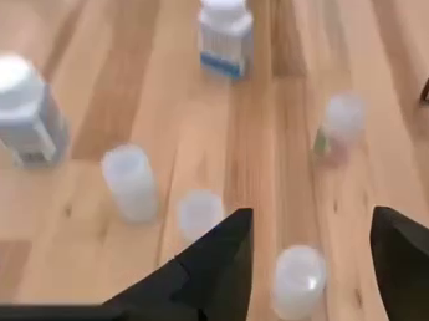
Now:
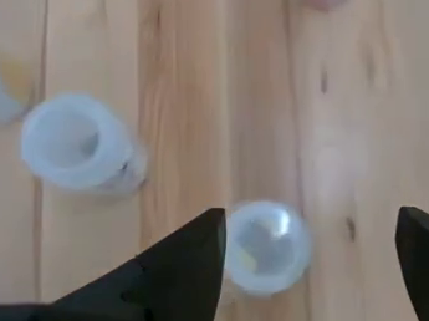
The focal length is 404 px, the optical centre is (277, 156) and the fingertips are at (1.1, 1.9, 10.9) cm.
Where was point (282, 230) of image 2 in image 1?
[312, 284]
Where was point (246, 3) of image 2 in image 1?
[287, 162]
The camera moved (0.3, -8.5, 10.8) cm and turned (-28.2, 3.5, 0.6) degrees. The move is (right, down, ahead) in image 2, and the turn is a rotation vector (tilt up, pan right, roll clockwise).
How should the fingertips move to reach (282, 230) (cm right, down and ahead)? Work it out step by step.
Same point in image 1: (312, 284)
Lens distortion: small
Corrected for the turn = (312, 284) rotated by (28.2, -3.5, -0.6) degrees = (286, 80)
Disparity in y = 80 − 230 = -150 px
Pixels from centre = 80 − 156 = -76 px
Depth = (focal length × move down − pixels from centre × move ahead) / disparity = (404 × (-8.5) − (-76) × 10.8) / (-150) = (-3434 − (-820.8)) / (-150) = -2613.2 / (-150) = 17.4 cm
Right of the camera = (x − centre x) × depth / focal length = (282 − 277) × 17.4 / 404 = 0.2 cm
Down from the camera = (y − centre y) × depth / focal length = (230 − 156) × 17.4 / 404 = 3.2 cm
Offset = (right, down, depth) − fingertips = (0.2, 3.2, 17.4) − (1.1, 1.9, 10.9) = (-0.9, 1.3, 6.5) cm
Between the fingers? no
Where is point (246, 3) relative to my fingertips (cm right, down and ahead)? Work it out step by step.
Same point in image 1: (287, 162)
Lens distortion: small
Corrected for the turn = (287, 162) rotated by (28.2, -3.5, -0.6) degrees = (260, -53)
Disparity in y = -53 − 3 = -56 px
Pixels from centre = -53 − 156 = -209 px
Depth = (focal length × move down − pixels from centre × move ahead) / disparity = (404 × (-8.5) − (-209) × 10.8) / (-56) = (-3434 − (-2257.2)) / (-56) = -1176.8 / (-56) = 21.0 cm
Right of the camera = (x − centre x) × depth / focal length = (246 − 277) × 21.0 / 404 = -1.6 cm
Down from the camera = (y − centre y) × depth / focal length = (3 − 156) × 21.0 / 404 = -8.0 cm
Offset = (right, down, depth) − fingertips = (-1.6, -8.0, 21.0) − (1.1, 1.9, 10.9) = (-2.7, -9.9, 10.1) cm
Between the fingers? no
